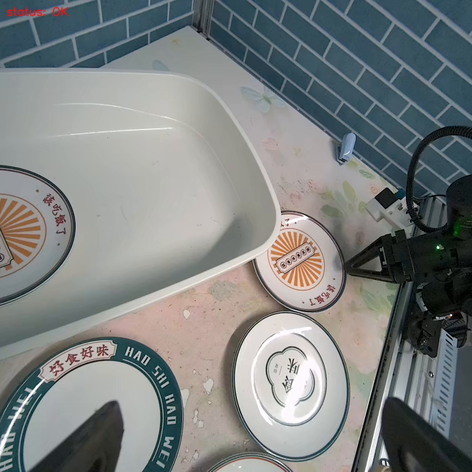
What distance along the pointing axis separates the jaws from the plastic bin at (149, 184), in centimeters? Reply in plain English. Estimated 37.3 cm.
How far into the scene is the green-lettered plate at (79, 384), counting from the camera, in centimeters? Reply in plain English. The green-lettered plate at (79, 384) sits about 30.2 cm away.
